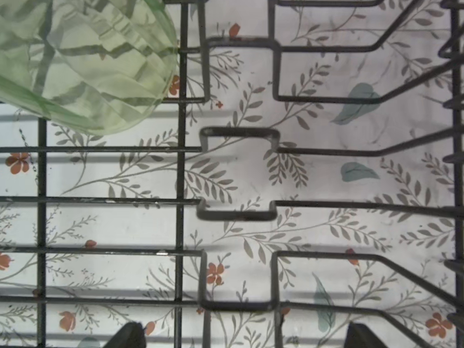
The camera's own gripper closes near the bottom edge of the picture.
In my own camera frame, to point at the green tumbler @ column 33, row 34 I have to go up.
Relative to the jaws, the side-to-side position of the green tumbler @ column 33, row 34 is 6.0 cm to the left.
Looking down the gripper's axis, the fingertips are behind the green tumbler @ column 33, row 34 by 2.8 cm.
